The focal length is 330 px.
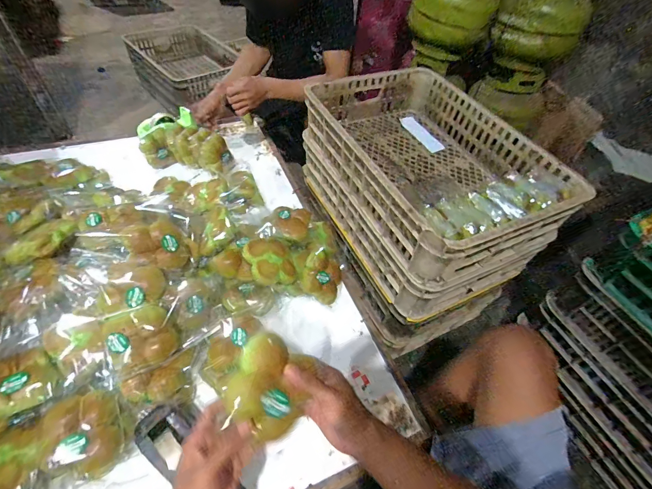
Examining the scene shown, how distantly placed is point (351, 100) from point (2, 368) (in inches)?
38.63

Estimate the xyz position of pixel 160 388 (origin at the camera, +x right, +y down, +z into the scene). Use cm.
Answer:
(-29.8, 25.9, 59.4)

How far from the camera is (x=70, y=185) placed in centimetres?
89.3

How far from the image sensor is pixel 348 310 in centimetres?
79.5

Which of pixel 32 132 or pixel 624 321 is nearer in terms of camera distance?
pixel 624 321

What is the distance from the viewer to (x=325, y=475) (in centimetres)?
61.5

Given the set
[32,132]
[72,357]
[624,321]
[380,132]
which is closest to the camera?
[72,357]

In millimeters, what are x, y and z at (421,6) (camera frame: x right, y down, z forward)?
(304, -758, 1031)

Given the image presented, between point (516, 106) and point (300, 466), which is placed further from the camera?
point (516, 106)

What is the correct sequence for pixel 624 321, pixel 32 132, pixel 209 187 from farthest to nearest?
pixel 32 132, pixel 209 187, pixel 624 321

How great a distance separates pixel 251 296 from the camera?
0.744 metres

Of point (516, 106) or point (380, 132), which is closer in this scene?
point (380, 132)

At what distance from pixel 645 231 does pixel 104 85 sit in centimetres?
245.7

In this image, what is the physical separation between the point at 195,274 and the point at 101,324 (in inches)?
7.65

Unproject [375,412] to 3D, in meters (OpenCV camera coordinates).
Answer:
(0.101, 0.344, 0.666)

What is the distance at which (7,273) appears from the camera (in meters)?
0.685

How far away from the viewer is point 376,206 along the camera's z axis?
705 millimetres

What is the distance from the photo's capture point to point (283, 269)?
725 millimetres

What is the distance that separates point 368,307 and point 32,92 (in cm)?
160.7

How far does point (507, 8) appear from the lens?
99.4 centimetres

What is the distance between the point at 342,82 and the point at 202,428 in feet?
2.891

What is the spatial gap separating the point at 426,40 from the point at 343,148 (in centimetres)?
64.9

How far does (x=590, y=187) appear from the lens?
66.5 cm
